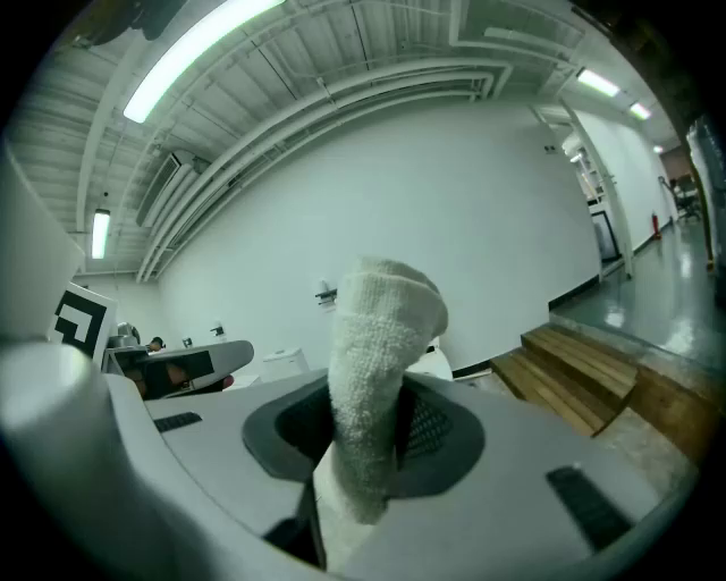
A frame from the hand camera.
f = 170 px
distance from camera to point 227,291? Give it in m. Number only. Answer: 1.76
What's the straight distance from point 431,244 over to the white terry cloth located at 381,376? Give it in m. Number only. Answer: 1.35
Tell me if the white terry cloth located at 381,376 is beyond 0.03 metres from the camera. Yes or no? Answer: Yes.
If I'm looking through this camera, how far away is point 224,269? Give it in m. Number only. Answer: 1.75
How far is point 431,244 from where the picture was taken? Give it in m. Number only. Answer: 1.26
distance camera point 442,177
Give it in m. Number only. Answer: 1.20
